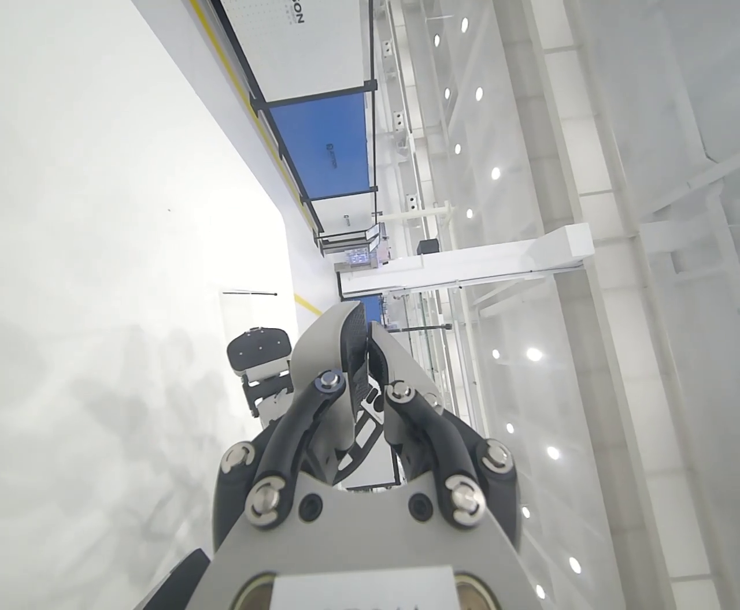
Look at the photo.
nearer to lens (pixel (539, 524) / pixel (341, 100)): pixel (341, 100)
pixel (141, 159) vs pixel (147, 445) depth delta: 0.04 m
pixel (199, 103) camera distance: 0.38 m
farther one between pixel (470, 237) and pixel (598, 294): pixel (470, 237)
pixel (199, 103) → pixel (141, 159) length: 0.20 m
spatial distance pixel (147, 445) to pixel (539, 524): 4.75 m
